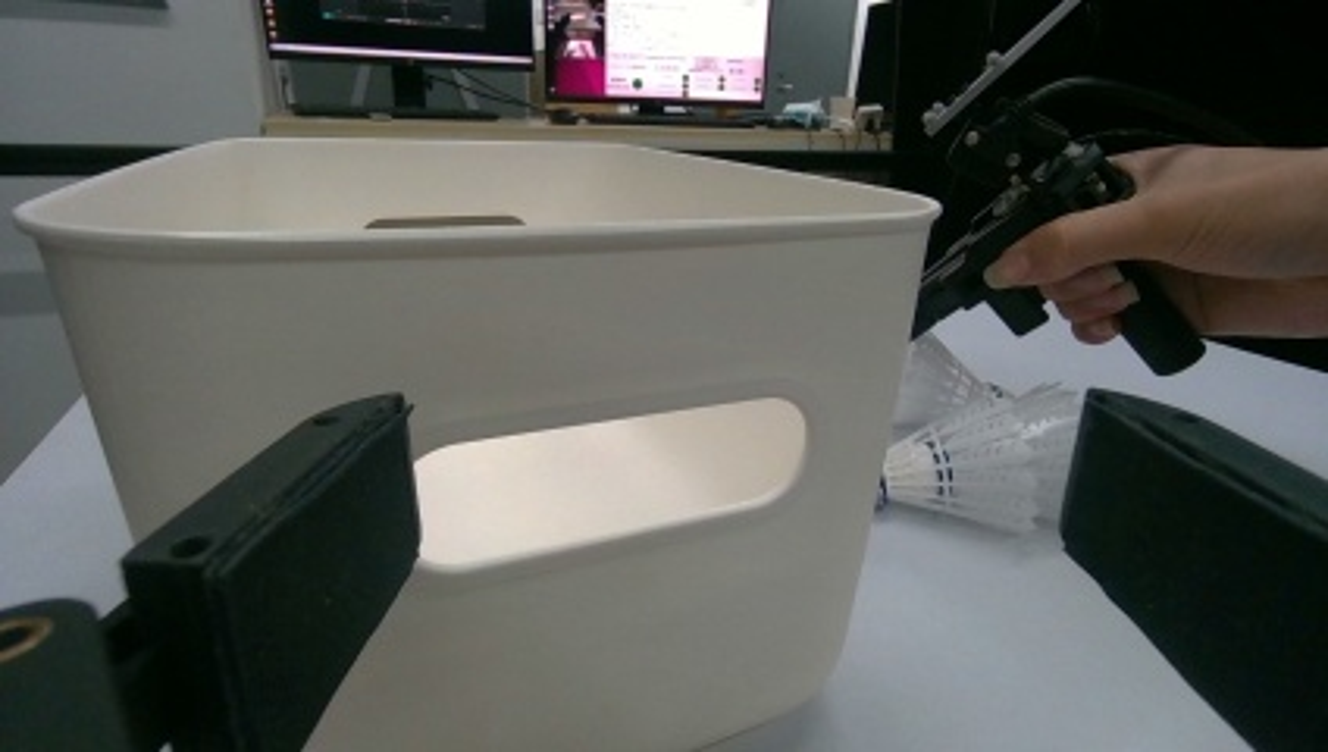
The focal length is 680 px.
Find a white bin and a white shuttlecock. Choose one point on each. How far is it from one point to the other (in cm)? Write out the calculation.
White bin: at (637, 346), depth ~ 12.3 cm
White shuttlecock: at (978, 465), depth ~ 29.3 cm
Difference in the image plane ~ 14.8 cm
Depth difference = 29.3 - 12.3 = 17.0 cm
Distance = sqrt(difference in the image plane**2 + depth difference**2) = sqrt(14.8**2 + 17.0**2) = 22.5 cm
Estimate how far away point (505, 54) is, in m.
1.617
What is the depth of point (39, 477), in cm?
30.2
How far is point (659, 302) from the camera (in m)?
0.121
